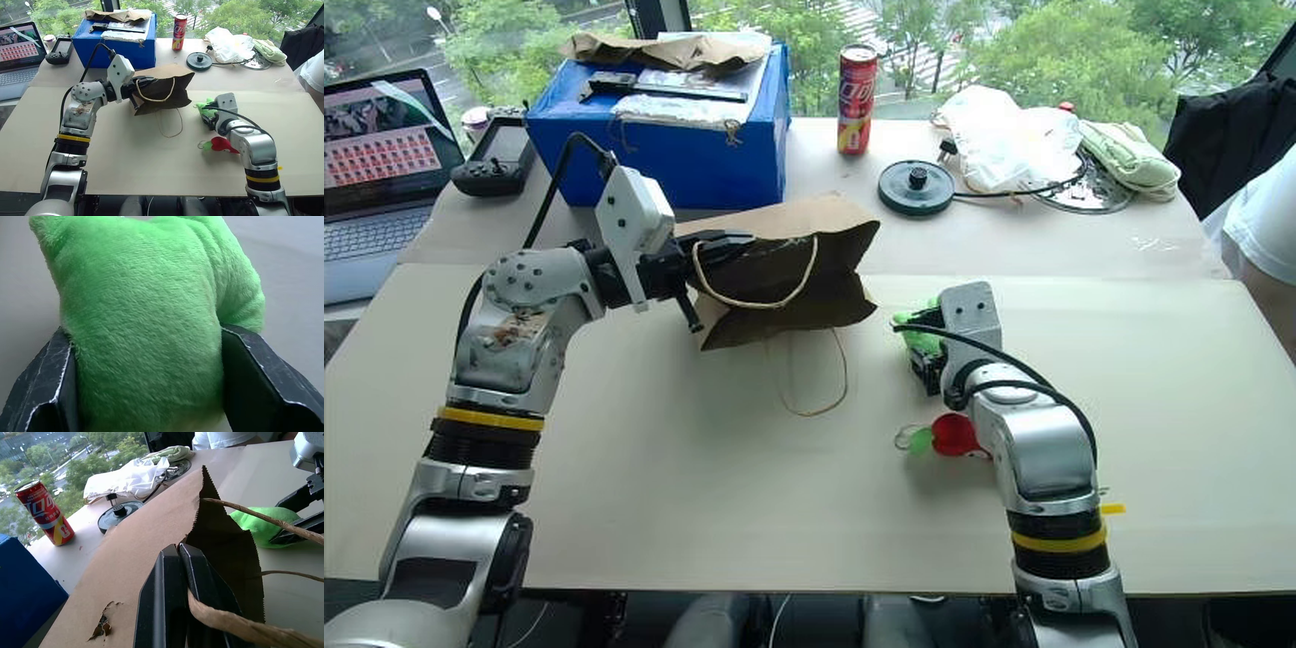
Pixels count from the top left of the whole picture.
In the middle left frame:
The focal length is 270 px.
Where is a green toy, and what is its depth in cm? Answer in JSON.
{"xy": [147, 311], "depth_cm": 7.0}
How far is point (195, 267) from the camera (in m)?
0.077
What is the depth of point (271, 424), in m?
0.062
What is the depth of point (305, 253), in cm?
13.4
